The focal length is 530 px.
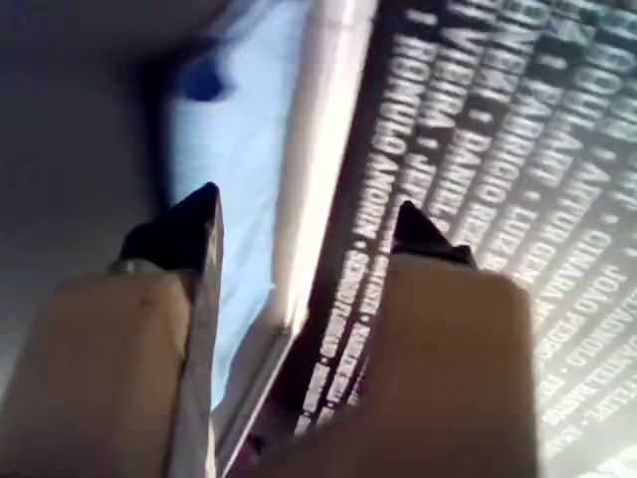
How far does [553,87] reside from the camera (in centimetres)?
51.4

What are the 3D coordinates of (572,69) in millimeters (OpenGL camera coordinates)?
(266, 169, -495)

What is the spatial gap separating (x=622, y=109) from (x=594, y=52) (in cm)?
6.7

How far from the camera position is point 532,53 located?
49.9cm

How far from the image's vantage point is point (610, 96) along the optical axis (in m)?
0.50

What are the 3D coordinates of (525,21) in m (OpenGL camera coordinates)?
(0.215, 0.209, -0.483)

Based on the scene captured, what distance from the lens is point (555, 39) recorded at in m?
0.48

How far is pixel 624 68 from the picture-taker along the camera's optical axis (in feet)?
1.57

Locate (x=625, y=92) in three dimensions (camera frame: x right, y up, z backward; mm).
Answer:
(314, 146, -491)

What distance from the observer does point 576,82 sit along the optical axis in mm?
502

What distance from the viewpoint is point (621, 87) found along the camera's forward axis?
49.0cm

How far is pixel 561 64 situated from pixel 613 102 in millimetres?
64

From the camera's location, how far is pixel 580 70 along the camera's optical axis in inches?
19.43

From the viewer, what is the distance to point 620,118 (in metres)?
0.51
